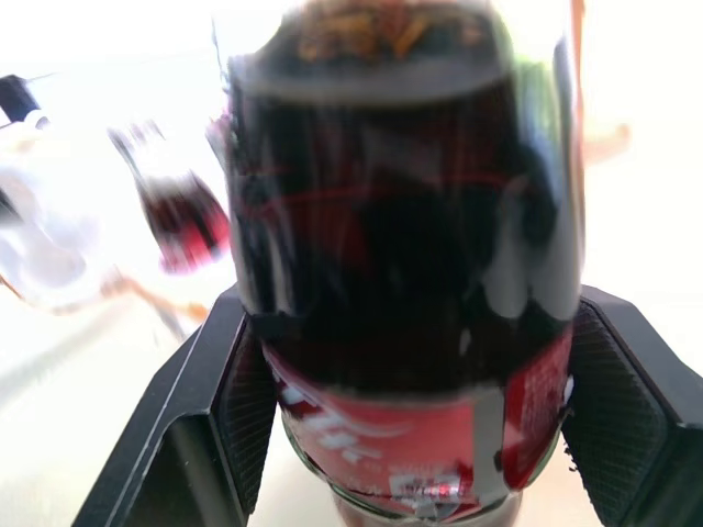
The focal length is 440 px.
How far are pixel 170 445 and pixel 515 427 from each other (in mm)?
47

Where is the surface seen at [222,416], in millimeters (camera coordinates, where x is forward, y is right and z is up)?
(60, -17, -21)

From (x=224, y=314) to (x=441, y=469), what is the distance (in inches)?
1.61

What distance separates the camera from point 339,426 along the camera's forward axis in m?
0.061

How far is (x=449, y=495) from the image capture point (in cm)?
6.5

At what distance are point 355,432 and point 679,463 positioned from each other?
0.138 ft

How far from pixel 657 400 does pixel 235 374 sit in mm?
58

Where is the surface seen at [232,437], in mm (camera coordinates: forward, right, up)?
(62, -16, -25)

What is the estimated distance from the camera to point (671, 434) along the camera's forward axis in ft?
0.181

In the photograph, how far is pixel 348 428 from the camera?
6.0 cm

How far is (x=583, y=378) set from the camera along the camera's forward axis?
0.227ft

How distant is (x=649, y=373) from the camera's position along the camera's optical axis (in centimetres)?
6.0

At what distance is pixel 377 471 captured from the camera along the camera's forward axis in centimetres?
6.3

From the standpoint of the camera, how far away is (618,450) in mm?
62

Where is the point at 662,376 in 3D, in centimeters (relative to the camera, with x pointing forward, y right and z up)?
(6.0, 4.4, -1.6)

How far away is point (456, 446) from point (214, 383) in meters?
0.035

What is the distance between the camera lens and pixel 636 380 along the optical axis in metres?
0.061

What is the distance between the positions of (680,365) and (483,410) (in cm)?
2.9
